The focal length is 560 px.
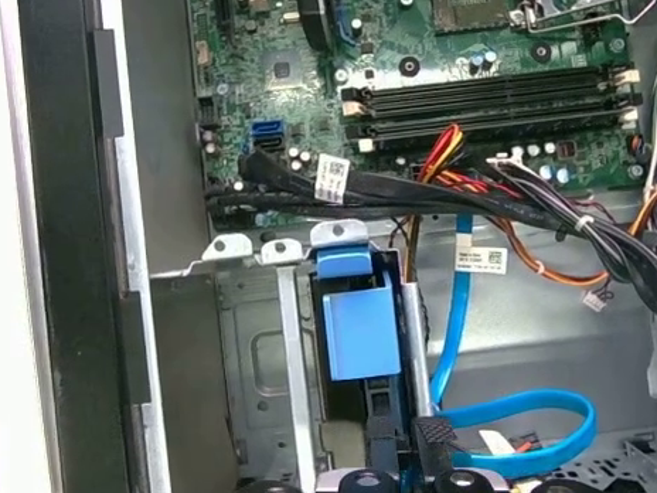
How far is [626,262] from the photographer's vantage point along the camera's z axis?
0.233 m

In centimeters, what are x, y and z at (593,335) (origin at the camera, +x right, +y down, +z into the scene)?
(15.4, 5.1, 31.7)

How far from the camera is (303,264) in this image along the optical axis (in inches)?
7.01

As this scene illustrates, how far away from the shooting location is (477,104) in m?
0.298

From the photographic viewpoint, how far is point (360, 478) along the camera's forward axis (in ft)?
0.383

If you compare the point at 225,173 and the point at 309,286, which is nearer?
the point at 309,286

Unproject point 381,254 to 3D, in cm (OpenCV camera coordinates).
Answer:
(1.7, 0.2, 17.7)

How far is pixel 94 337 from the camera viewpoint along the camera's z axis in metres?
0.159

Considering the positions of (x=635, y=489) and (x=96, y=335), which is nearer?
(x=96, y=335)

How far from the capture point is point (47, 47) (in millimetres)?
160

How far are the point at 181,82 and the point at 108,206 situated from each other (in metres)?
0.149

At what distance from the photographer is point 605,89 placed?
0.293m

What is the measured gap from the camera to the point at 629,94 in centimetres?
28.5

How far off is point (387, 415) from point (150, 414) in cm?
7.0

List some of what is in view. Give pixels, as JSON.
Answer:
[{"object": "light-blue cable", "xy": [528, 400]}]

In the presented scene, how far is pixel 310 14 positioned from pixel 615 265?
0.174 metres

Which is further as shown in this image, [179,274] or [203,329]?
[203,329]

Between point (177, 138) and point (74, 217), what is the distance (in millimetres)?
112
